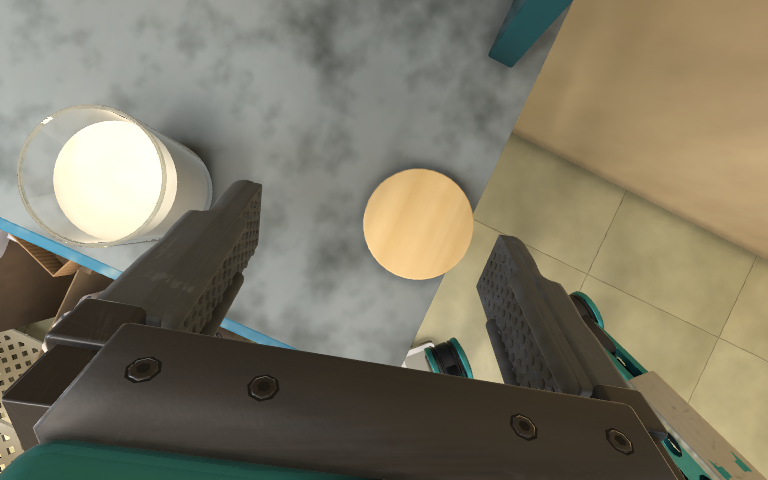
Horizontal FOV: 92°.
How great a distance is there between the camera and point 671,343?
101.7 cm

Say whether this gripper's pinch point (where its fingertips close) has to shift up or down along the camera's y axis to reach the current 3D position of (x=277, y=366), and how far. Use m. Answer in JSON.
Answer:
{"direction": "down", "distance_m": 0.021}

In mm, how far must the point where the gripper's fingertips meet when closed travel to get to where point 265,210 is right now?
136

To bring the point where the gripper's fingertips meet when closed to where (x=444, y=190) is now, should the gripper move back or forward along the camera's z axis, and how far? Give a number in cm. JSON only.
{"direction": "forward", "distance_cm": 10.3}

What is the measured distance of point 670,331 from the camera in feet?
3.333

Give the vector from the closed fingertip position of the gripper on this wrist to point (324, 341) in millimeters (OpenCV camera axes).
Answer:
(-40, 73, 112)

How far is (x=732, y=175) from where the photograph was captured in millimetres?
720

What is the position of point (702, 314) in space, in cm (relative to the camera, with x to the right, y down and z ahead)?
(87.2, 20.4, 102.0)

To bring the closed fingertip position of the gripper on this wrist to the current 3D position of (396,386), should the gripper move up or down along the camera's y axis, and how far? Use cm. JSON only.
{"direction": "down", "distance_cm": 2.5}

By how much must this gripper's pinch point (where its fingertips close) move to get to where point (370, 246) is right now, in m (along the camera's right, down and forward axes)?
(-0.007, 0.005, 0.101)

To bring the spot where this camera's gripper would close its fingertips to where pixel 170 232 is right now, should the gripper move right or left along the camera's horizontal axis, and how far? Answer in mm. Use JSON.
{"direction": "left", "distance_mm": 56}

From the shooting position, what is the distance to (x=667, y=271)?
1.011m

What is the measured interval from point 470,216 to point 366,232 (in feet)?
0.239

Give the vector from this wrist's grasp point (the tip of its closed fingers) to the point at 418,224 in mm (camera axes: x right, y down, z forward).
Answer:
(26, -10, 103)

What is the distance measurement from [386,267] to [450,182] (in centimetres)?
7.3

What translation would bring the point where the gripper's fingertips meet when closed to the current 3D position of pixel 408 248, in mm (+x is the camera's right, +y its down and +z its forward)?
(20, 6, 103)

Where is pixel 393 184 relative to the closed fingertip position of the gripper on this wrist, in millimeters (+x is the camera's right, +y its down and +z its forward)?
(9, -37, 101)

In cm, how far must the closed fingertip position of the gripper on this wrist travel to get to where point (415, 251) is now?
10.6

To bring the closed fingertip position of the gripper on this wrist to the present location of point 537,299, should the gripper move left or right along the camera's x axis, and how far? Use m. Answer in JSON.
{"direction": "right", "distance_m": 0.050}

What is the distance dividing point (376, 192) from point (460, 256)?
0.240ft
